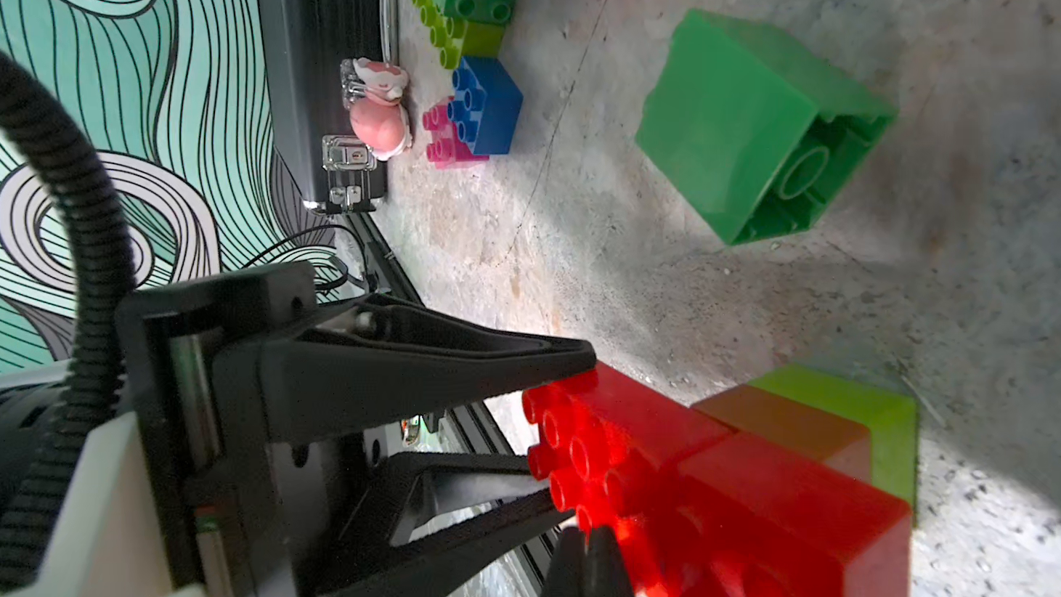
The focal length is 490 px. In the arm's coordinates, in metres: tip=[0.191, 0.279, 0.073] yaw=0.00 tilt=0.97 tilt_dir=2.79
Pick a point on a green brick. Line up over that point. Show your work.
Green brick: at (759, 128)
Spot straight below the gripper: (788, 441)
Gap right in the picture ≈ 0.009 m (as if seen from straight overhead; perspective puts the point's pixel left of the landing spot)
Gap up in the picture ≈ 0.076 m
Picture right, in the arm's axes = (cos(yaw), sin(yaw)) = (cos(0.00), sin(0.00)) = (1.000, 0.000)
Picture up, in the arm's axes = (-sin(yaw), cos(yaw)) = (0.000, 1.000)
Move = gap right · picture right + gap up · picture up = 0.009 · (1.000, 0.000) + 0.076 · (0.000, 1.000) = (0.009, 0.076) m
New position = tip + move = (0.191, 0.279) + (0.009, 0.076) = (0.200, 0.355) m
Length of the move = √(0.009² + 0.076²) = 0.077 m
Lined up to begin with (within 0.02 m)? 0.077 ≥ 0.02, so no
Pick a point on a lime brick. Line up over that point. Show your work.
Lime brick: at (879, 409)
Spot straight below the gripper: (788, 441)
Gap right in the picture ≈ 0.026 m
Gap up in the picture ≈ 0.021 m
Picture right, in the arm's axes = (cos(yaw), sin(yaw)) = (cos(0.00), sin(0.00)) = (1.000, 0.000)
Picture up, in the arm's axes = (-sin(yaw), cos(yaw)) = (0.000, 1.000)
Move = gap right · picture right + gap up · picture up = 0.026 · (1.000, 0.000) + 0.021 · (0.000, 1.000) = (0.026, 0.021) m
New position = tip + move = (0.191, 0.279) + (0.026, 0.021) = (0.217, 0.300) m
Length of the move = √(0.026² + 0.021²) = 0.033 m
Lined up to begin with (within 0.02 m)? 0.033 ≥ 0.02, so no
